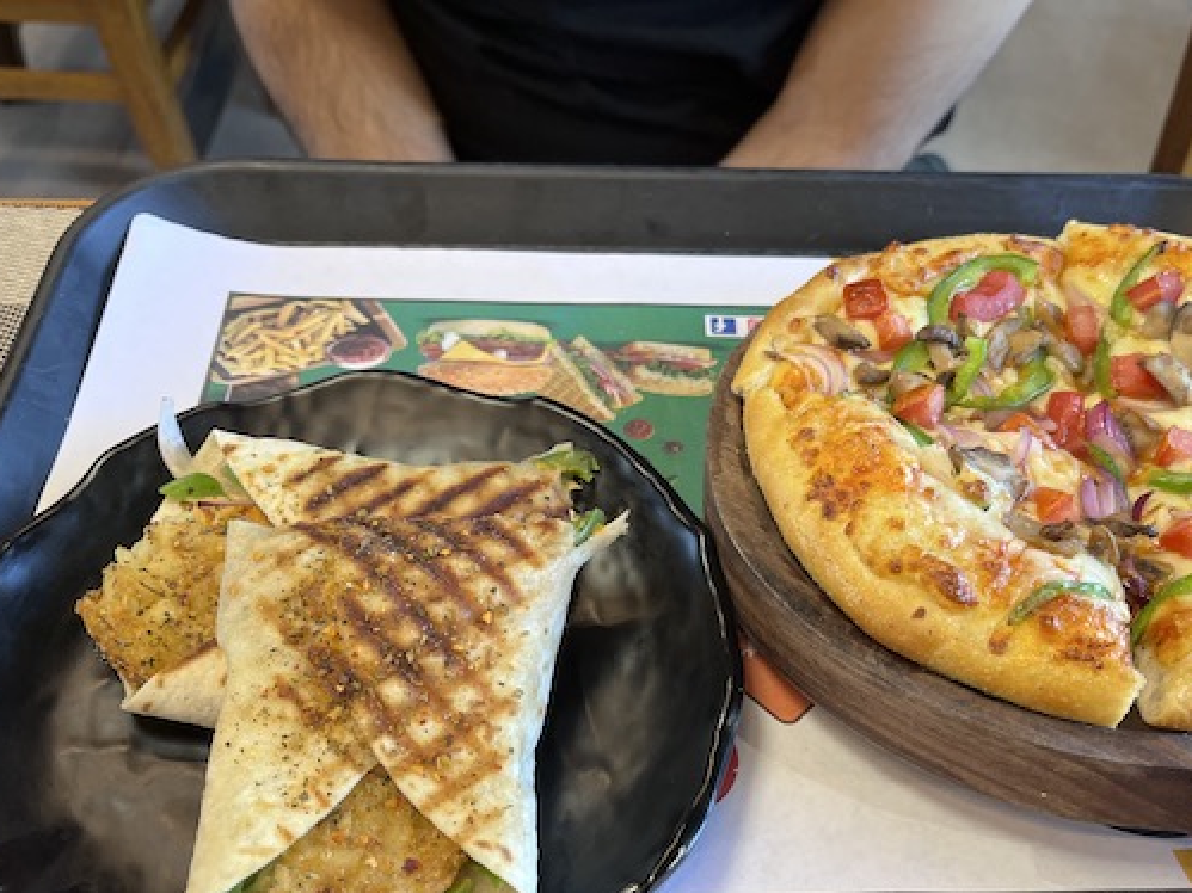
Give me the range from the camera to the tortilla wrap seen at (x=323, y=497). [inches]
approx. 22.7 inches

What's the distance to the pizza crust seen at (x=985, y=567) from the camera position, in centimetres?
approx. 52.8 centimetres

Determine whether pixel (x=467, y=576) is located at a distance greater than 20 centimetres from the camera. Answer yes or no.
yes

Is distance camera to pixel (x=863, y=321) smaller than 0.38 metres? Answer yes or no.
no

